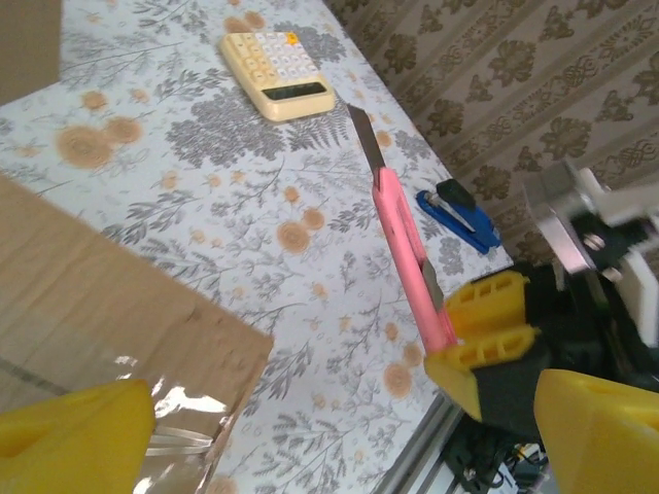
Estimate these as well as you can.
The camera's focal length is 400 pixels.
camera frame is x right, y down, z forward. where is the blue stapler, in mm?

179, -58, 589

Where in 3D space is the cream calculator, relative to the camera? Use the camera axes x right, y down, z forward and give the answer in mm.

-65, -213, 514

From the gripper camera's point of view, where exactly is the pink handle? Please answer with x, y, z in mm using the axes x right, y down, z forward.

32, -14, 202

